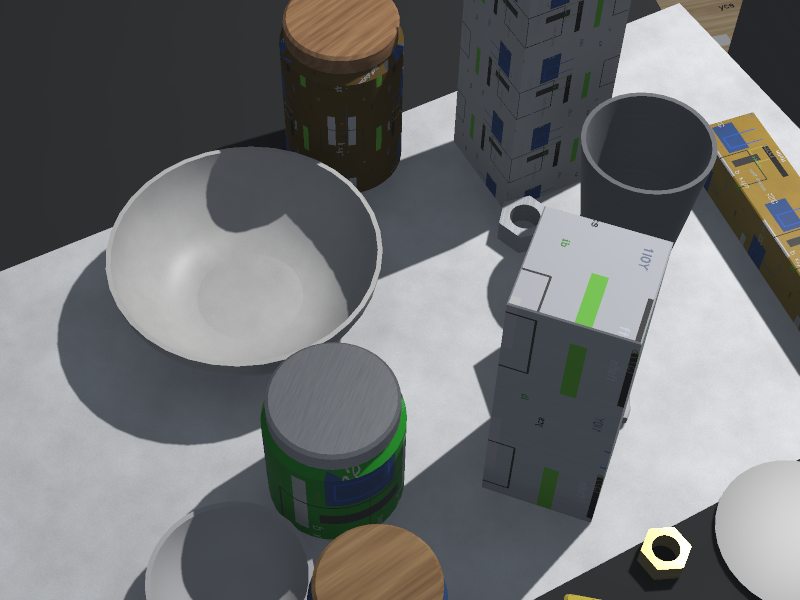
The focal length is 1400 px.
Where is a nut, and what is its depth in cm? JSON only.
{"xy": [519, 213], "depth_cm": 94.3}
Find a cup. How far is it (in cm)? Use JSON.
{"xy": [646, 160], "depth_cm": 90.9}
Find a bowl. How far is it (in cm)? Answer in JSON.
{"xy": [243, 259], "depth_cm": 92.2}
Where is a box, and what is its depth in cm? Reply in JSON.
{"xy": [570, 359], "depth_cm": 69.5}
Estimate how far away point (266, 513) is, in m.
0.790
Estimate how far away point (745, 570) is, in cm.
79.9
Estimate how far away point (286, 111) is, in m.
0.923
